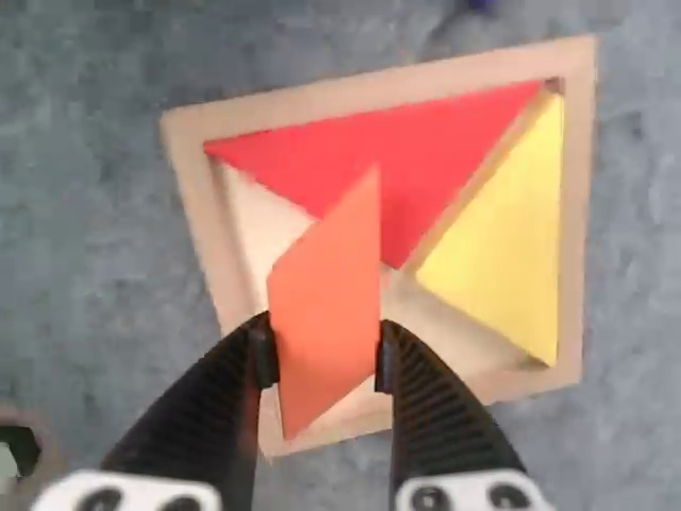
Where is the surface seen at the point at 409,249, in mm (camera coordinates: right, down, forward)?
(24, 0, 153)

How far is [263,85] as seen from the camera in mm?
132

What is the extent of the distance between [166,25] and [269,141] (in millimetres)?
38

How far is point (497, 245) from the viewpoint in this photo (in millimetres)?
160

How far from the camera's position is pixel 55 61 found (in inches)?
4.76

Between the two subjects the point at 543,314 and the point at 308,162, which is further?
the point at 543,314

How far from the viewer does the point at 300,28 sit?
12.9 centimetres

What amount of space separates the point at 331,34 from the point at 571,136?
0.080 m

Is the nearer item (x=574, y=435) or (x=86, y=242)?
(x=86, y=242)

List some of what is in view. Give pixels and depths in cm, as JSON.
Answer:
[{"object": "red triangle", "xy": [426, 159], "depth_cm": 14.4}, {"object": "tray", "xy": [190, 170], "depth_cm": 13.2}]

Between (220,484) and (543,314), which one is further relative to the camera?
(543,314)

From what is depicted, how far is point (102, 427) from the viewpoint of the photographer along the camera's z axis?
0.563 ft

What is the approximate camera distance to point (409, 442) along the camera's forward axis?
0.085 metres

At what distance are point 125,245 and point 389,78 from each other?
9.3 cm

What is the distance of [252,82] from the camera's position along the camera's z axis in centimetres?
13.1

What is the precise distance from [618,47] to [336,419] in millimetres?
156

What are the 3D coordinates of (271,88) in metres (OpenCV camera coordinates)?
(-0.017, -0.044, 0.134)

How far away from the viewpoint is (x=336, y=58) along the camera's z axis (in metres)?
0.133
